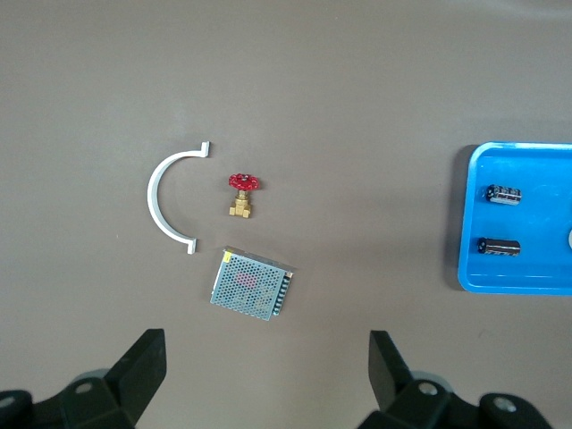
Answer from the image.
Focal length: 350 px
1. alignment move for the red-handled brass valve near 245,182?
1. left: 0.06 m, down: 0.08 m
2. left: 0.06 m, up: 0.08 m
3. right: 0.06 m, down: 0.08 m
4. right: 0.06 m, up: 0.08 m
2
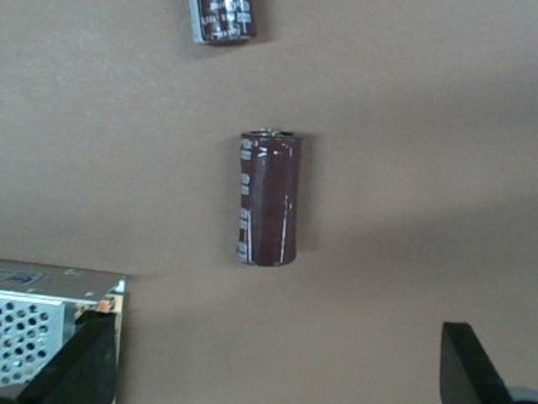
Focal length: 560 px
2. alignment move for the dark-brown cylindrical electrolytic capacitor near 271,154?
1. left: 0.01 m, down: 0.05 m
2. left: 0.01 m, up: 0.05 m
2
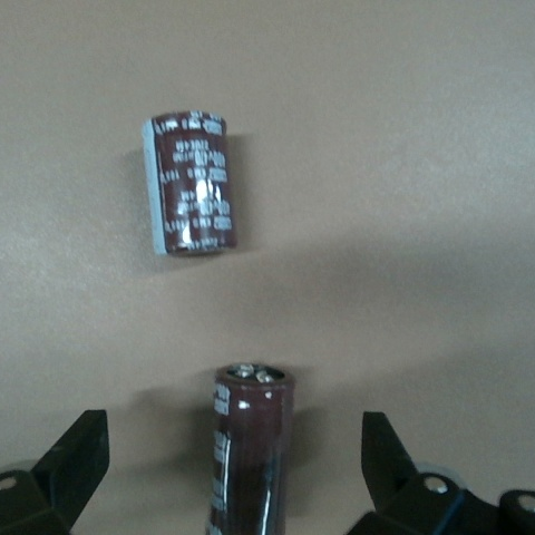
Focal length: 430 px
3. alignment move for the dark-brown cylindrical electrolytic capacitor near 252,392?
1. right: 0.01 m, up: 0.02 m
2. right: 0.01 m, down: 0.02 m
1
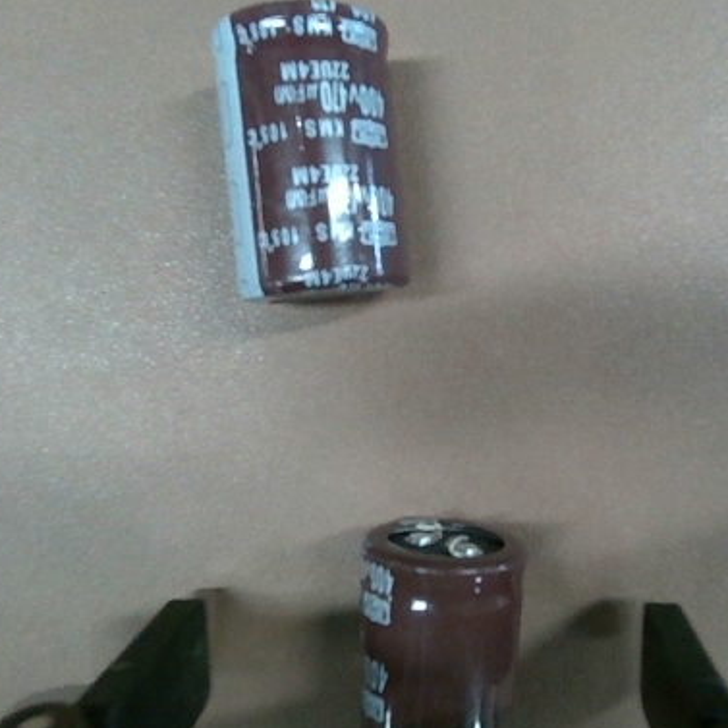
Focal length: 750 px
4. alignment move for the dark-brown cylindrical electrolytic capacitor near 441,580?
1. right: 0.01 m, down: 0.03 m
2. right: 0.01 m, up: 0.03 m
2
